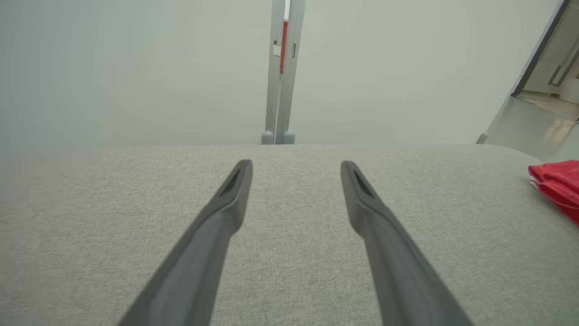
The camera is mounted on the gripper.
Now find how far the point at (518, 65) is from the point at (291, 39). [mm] 934
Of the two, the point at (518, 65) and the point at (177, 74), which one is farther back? point at (518, 65)
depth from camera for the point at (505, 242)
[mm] 243
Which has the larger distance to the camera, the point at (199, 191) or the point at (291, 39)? point at (291, 39)
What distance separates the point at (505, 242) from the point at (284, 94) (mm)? 578
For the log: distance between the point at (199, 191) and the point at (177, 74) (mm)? 440
